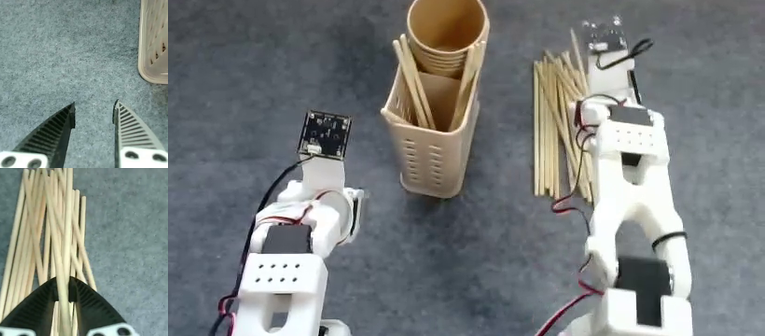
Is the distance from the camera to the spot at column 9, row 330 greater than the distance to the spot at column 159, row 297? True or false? False
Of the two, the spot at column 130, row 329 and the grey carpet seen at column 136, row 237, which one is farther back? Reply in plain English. When the spot at column 130, row 329 and the grey carpet seen at column 136, row 237 are compared by camera distance, the farther is the grey carpet seen at column 136, row 237.
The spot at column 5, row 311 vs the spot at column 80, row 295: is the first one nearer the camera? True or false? False
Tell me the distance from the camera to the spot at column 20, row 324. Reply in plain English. Measured from the camera, the spot at column 20, row 324 is 8 cm away.
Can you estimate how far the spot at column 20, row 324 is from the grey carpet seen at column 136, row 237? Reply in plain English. The direct distance between the grey carpet seen at column 136, row 237 and the spot at column 20, row 324 works out to 18 cm.
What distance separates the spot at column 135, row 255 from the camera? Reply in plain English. The spot at column 135, row 255 appears at a camera distance of 21 cm.
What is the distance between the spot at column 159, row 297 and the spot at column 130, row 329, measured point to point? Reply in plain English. As the crow flies, the spot at column 159, row 297 to the spot at column 130, row 329 is 16 cm.
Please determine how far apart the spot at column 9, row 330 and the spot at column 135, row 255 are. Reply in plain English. distance from the spot at column 9, row 330 to the spot at column 135, row 255 is roughly 17 cm
